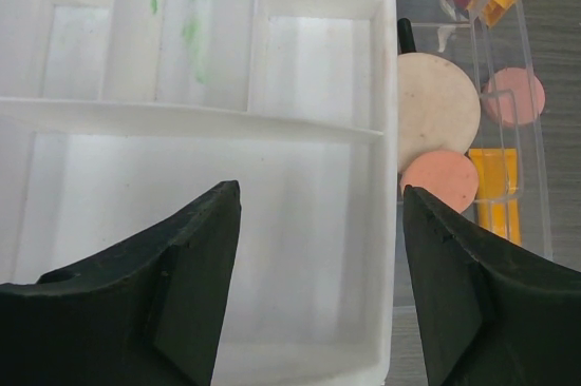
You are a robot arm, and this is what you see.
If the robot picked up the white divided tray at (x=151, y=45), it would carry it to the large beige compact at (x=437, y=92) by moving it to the right in the frame.
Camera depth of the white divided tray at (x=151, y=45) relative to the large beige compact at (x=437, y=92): closer.
